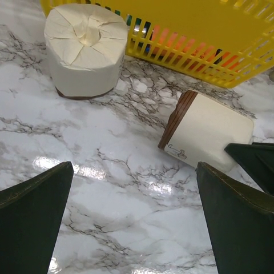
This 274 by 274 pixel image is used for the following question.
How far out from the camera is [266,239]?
0.215ft

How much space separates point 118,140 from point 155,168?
3.22 inches

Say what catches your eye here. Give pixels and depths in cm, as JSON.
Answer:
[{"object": "yellow basket", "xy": [256, 34], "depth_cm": 30.6}]

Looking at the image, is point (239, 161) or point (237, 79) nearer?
point (239, 161)

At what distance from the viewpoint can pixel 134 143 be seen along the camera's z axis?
15.58 inches

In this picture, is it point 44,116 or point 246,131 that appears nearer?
point 246,131

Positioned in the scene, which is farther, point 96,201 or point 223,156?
point 96,201

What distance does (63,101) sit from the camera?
38.8 cm

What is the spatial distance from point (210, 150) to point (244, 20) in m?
0.177

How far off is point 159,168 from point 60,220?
0.901ft

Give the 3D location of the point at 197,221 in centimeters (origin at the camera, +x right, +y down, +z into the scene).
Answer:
(10.5, 14.6, 38.2)

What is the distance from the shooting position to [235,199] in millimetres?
87

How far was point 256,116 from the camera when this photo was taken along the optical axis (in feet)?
1.548

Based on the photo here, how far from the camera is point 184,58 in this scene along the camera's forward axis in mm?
398

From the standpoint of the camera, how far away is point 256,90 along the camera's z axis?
19.36 inches

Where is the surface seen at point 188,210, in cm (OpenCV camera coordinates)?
(9.0, 12.7, 38.3)

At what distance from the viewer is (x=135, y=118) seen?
16.10 inches

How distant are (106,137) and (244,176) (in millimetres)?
276
